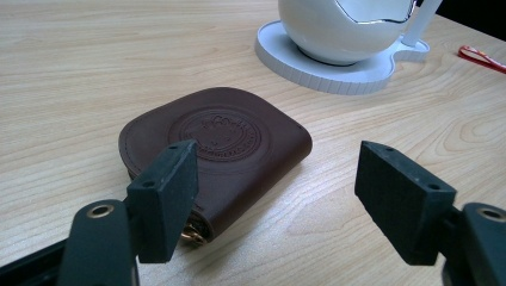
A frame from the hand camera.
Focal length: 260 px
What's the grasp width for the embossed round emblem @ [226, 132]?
2 in
